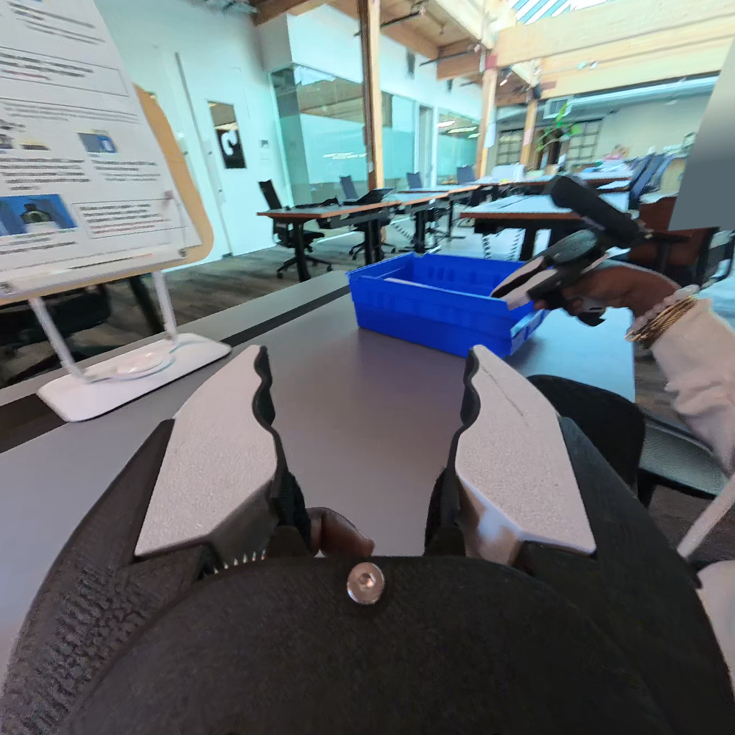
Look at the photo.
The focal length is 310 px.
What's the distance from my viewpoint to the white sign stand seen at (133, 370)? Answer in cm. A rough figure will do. 47 cm
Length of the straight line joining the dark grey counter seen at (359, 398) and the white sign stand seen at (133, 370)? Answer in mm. 354 mm
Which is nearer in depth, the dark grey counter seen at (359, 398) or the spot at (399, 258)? the dark grey counter seen at (359, 398)
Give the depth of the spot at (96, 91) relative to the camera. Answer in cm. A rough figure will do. 39 cm
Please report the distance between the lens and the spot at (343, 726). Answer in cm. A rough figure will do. 4 cm
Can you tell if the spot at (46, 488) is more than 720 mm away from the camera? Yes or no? no
